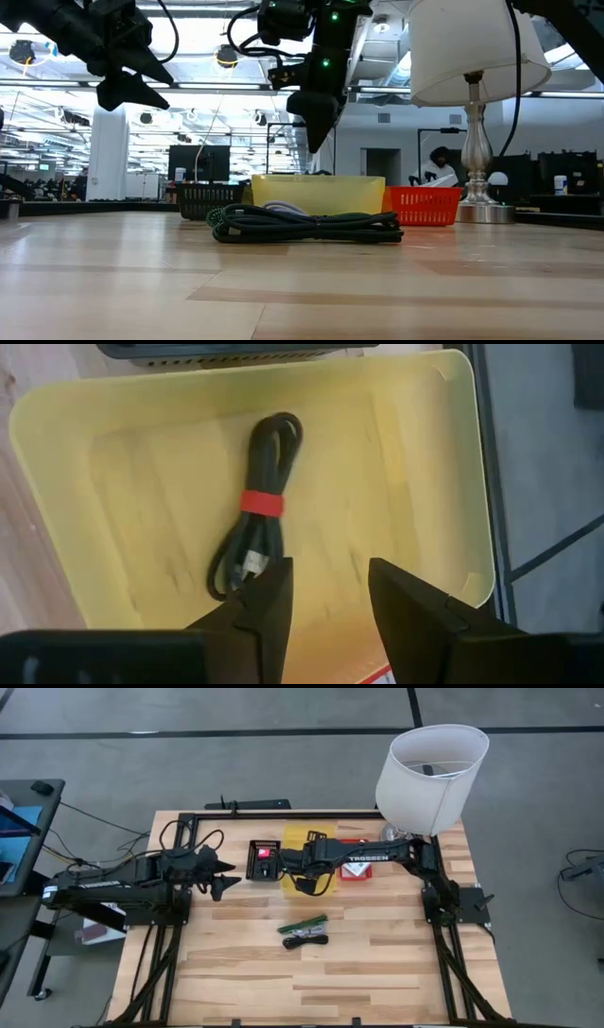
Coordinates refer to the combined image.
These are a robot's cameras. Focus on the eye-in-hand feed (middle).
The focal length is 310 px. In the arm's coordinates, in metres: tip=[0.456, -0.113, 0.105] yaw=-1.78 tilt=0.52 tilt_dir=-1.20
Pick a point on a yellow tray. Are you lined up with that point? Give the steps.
Yellow tray: at (414, 448)
Going straight down, the gripper lands at: (254, 533)
Offset right in the image ≈ 0.151 m
Offset up in the image ≈ 0.065 m
Image right, in the arm's axes = (cos(yaw), sin(yaw)) = (cos(-1.78), sin(-1.78)) = (-0.208, -0.978)
Image up, in the arm's axes = (-sin(yaw), cos(yaw)) = (0.978, -0.208)
Move = offset right × image right + offset up × image up = 0.151 × (-0.208, -0.978) + 0.065 × (0.978, -0.208) = (0.032, -0.161) m
New position = tip + move = (0.456, -0.113) + (0.032, -0.161) = (0.488, -0.274) m
Distance to move = √(0.032² + (-0.161)²) = 0.164 m
Lined up (within 0.02 m)? 0.164 ≥ 0.02, so no
